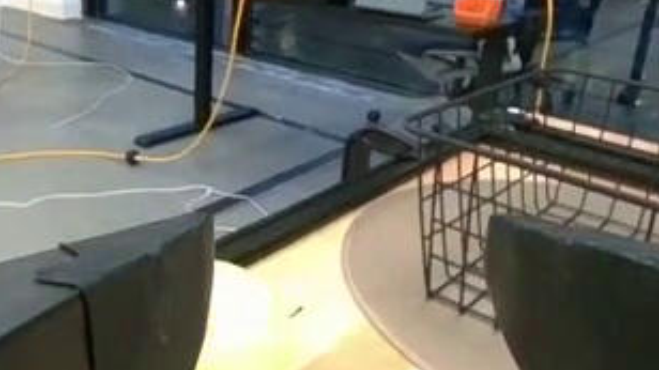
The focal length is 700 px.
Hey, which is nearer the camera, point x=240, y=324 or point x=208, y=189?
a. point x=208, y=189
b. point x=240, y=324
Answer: b. point x=240, y=324
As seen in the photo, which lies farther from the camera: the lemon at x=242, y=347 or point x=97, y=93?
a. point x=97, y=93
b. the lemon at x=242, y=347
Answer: a. point x=97, y=93
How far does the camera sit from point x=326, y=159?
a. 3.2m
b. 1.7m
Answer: a. 3.2m
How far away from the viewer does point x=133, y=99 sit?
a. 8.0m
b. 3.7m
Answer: b. 3.7m
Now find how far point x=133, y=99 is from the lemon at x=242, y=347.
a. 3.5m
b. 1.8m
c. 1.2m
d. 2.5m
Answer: a. 3.5m
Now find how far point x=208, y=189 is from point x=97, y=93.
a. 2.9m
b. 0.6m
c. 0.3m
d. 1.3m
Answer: d. 1.3m
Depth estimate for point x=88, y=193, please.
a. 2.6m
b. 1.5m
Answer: a. 2.6m
